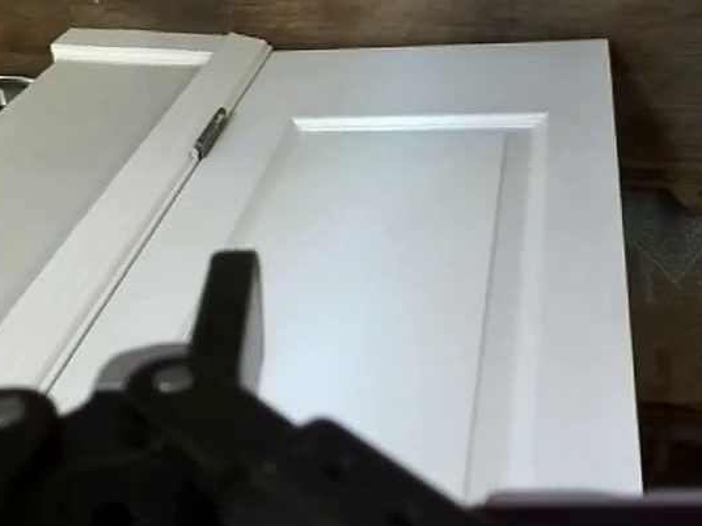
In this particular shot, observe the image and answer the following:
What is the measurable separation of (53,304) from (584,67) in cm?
70.5

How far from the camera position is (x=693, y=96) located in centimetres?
128.8

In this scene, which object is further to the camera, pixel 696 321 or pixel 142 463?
pixel 696 321

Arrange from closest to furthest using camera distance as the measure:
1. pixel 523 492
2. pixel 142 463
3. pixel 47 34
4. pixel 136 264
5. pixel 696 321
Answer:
1. pixel 142 463
2. pixel 523 492
3. pixel 136 264
4. pixel 696 321
5. pixel 47 34

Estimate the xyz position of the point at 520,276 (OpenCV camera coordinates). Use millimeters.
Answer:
(148, 11, 845)

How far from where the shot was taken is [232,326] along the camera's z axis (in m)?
0.130

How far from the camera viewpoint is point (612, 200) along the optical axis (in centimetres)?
92.5

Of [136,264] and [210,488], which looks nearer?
[210,488]

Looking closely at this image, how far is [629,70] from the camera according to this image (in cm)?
128.5

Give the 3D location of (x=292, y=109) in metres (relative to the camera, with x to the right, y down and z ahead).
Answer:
(-0.073, -0.194, 1.194)

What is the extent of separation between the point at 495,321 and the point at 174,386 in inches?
27.53

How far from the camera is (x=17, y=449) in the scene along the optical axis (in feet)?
0.336

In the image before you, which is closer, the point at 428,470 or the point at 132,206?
the point at 428,470

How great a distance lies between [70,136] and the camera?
3.895 feet

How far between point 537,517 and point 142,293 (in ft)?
2.696

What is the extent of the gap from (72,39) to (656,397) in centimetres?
95.0

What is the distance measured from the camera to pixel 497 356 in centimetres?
76.2

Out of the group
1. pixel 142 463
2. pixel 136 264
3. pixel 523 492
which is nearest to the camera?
pixel 142 463

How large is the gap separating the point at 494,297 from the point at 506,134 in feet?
1.007

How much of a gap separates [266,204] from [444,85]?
0.326 metres

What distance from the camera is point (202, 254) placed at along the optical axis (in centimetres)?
93.9

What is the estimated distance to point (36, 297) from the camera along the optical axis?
0.889 meters

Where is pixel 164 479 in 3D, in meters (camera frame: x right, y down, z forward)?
(-0.022, 0.025, 0.114)
